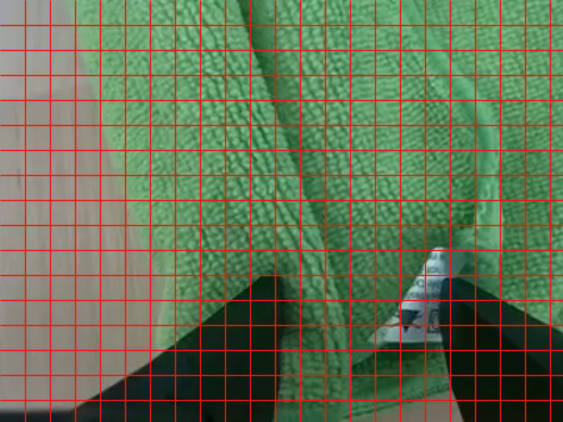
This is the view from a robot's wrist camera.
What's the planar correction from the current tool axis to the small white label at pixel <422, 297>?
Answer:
Right: 1.0 cm, up: 0.3 cm
